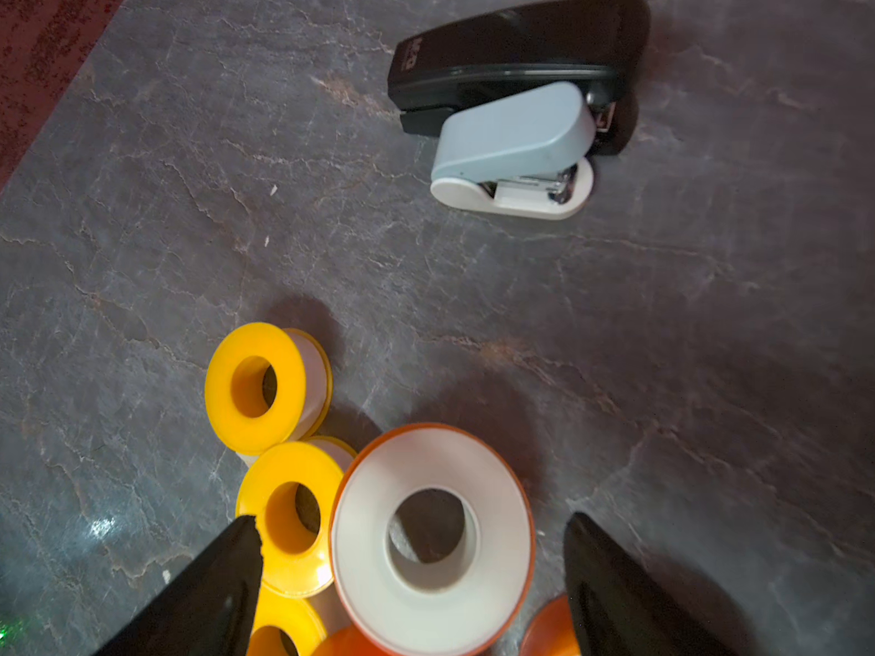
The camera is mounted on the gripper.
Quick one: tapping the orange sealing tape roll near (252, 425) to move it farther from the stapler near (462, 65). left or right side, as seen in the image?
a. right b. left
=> a. right
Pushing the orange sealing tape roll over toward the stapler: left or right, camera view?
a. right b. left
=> a. right
